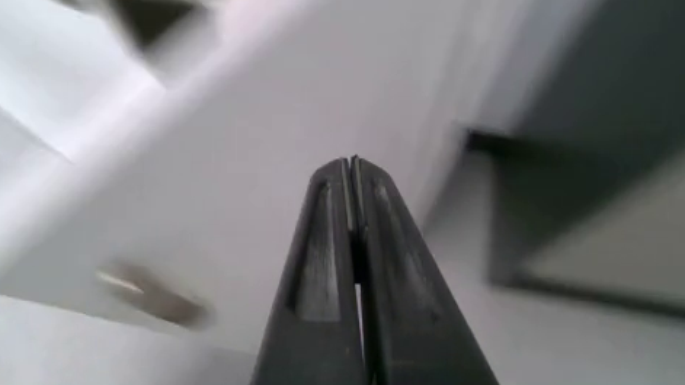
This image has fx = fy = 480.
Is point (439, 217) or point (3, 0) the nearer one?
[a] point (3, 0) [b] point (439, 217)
a
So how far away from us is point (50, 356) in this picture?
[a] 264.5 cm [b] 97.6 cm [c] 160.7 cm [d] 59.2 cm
b
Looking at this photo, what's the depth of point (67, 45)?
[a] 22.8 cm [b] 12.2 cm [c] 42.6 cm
c
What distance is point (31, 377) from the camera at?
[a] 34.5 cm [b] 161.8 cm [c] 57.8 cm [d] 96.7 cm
d
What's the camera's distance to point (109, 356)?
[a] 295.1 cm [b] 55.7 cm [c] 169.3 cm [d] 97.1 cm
d
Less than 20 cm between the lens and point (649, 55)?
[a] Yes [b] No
b
